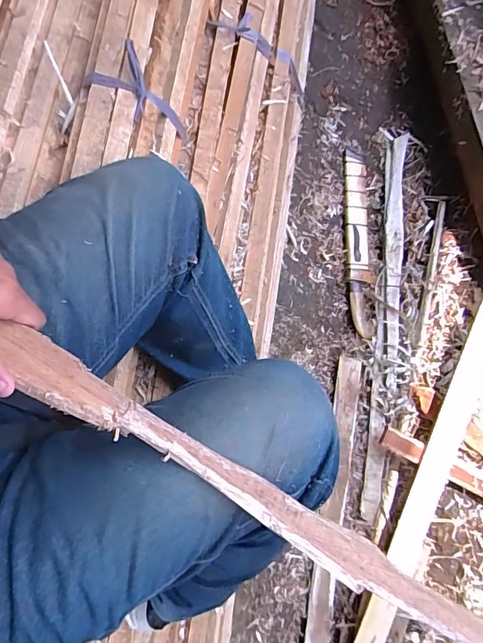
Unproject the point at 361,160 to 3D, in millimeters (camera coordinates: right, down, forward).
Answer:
(314, -420, 1127)

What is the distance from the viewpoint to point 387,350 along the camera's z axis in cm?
100.7

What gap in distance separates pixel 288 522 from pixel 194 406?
0.370 feet

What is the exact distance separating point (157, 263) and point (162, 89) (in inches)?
12.39

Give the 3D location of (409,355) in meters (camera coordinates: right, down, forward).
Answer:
(0.388, 0.080, 0.999)

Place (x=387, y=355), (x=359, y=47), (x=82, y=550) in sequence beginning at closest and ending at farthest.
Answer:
(x=82, y=550) < (x=387, y=355) < (x=359, y=47)

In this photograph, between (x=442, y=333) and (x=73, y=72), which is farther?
(x=442, y=333)

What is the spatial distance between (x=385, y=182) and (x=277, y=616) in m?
1.05

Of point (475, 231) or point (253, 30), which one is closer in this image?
point (253, 30)

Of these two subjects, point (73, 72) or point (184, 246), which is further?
point (73, 72)

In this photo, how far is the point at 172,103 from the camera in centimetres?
64.5

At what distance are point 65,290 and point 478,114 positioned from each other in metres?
1.01

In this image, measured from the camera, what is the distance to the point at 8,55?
63.4cm

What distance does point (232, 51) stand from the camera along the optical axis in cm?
75.3

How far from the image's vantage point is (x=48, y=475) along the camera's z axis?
336 millimetres

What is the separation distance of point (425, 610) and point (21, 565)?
29.8 cm

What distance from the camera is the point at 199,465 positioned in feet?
1.04

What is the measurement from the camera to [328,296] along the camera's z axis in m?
1.04

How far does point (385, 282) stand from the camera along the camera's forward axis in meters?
1.04

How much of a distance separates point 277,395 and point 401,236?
85.8 centimetres

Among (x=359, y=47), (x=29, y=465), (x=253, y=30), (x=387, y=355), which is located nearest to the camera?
(x=29, y=465)

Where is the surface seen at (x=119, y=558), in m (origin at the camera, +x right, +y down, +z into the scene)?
(-0.089, 0.172, 0.315)

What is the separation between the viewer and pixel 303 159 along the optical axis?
1057 mm
